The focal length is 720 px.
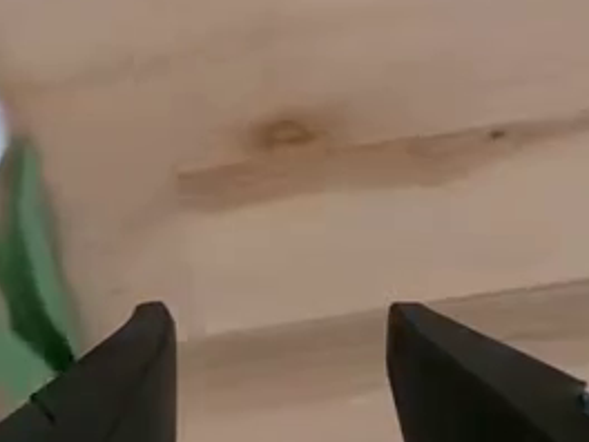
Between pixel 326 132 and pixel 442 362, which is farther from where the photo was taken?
pixel 326 132

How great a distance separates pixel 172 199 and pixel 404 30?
7.3cm

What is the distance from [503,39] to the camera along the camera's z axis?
188 mm

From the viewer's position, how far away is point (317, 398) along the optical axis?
0.213 metres

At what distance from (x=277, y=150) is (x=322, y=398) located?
0.244 feet

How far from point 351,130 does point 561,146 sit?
5.6 cm

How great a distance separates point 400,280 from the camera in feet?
0.671

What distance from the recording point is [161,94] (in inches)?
7.17

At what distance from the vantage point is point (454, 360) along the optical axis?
3.29 inches

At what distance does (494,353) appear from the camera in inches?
3.42

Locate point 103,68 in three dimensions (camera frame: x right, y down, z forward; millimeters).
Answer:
(-48, -39, 178)

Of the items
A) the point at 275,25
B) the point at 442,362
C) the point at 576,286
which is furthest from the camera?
the point at 576,286

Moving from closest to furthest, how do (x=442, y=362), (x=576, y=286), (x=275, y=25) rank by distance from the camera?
(x=442, y=362) < (x=275, y=25) < (x=576, y=286)

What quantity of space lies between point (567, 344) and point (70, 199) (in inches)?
5.73

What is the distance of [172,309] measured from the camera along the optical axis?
199mm

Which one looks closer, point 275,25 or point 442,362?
point 442,362

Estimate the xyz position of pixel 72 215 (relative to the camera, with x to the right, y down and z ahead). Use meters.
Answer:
(-0.060, -0.002, 0.189)

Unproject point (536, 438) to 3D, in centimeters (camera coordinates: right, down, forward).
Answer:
(2.1, 1.9, 6.7)

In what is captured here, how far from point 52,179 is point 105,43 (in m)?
0.039

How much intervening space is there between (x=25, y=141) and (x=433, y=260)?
11.4 cm

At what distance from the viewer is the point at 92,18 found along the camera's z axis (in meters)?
0.175

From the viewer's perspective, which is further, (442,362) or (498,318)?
(498,318)

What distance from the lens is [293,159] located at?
19.1 cm
